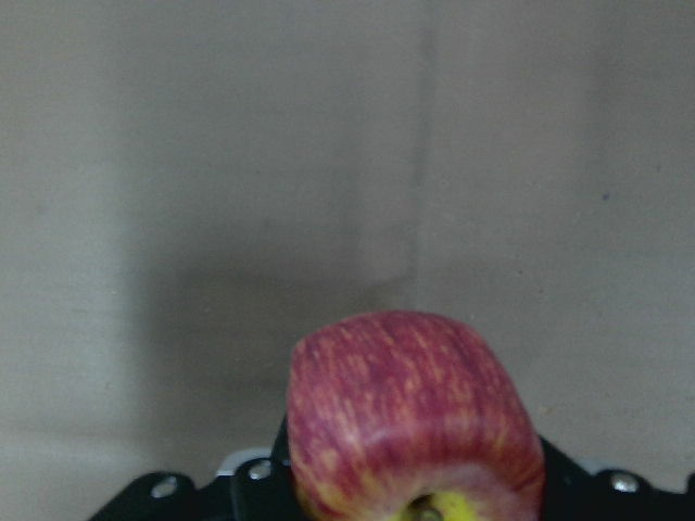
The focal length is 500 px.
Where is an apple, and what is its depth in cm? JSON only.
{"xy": [411, 429], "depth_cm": 11.4}
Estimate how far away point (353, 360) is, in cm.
12.9
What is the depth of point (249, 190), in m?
0.161
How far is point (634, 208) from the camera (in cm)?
15.8
